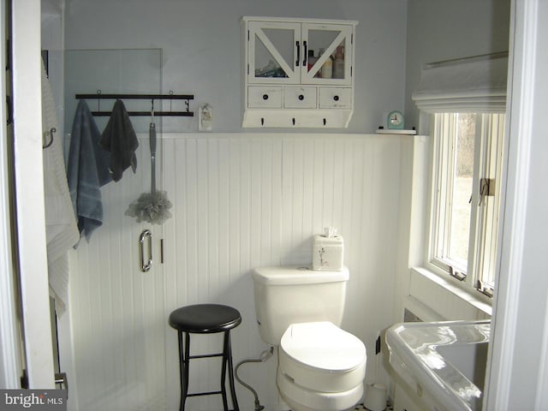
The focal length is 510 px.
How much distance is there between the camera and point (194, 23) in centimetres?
273

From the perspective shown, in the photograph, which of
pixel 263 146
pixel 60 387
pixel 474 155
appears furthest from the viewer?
pixel 263 146

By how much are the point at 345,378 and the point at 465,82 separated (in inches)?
57.1

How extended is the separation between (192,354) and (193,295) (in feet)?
1.13

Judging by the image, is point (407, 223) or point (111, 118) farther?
point (407, 223)

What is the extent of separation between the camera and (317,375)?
2.34 meters

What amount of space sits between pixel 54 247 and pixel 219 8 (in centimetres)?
153

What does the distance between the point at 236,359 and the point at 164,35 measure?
73.8 inches

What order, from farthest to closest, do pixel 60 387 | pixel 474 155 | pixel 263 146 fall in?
pixel 263 146
pixel 474 155
pixel 60 387

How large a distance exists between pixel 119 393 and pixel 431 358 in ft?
6.22

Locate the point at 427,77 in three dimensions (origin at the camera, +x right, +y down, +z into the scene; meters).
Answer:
(0.79, -0.66, 2.62)

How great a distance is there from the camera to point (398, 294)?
10.0 ft

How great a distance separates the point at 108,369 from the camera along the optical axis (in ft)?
8.83

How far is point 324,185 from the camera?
2965mm

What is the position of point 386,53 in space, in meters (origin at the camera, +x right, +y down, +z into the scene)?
(0.66, -0.89, 2.95)

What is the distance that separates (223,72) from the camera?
110 inches

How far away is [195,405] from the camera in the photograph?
9.78 feet

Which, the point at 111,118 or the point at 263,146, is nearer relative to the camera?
the point at 111,118

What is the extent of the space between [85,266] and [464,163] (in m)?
1.99

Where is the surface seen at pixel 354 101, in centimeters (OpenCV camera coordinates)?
(47, -61, 296)

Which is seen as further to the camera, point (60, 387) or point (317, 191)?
point (317, 191)

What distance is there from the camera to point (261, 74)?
8.79 feet

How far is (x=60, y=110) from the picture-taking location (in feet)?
7.15
